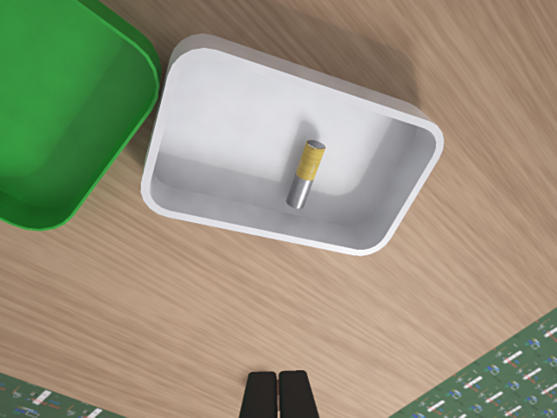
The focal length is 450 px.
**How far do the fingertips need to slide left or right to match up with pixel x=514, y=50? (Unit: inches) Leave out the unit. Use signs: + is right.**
8.5

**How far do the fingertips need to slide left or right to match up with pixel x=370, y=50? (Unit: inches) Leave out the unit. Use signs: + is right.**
3.3

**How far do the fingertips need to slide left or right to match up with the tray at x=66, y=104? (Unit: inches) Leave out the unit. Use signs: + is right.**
-6.5

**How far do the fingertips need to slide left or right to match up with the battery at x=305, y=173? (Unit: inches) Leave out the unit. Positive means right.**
1.2

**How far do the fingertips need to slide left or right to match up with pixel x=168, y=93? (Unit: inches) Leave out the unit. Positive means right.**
-3.0

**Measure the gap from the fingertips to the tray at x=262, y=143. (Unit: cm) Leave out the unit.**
28.3

